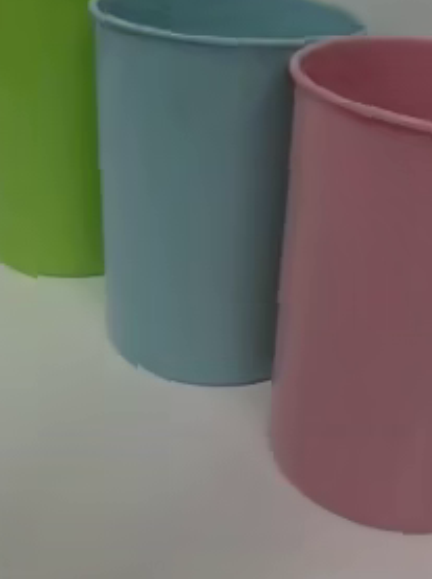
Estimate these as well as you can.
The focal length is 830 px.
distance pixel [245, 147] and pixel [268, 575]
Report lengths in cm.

22.5 cm

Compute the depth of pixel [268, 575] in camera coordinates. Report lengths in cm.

40.0 cm

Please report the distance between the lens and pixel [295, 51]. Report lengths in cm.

43.1 cm

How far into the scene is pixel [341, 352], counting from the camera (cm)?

39.5 cm

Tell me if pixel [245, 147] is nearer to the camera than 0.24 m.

no

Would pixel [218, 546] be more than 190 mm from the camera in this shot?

yes

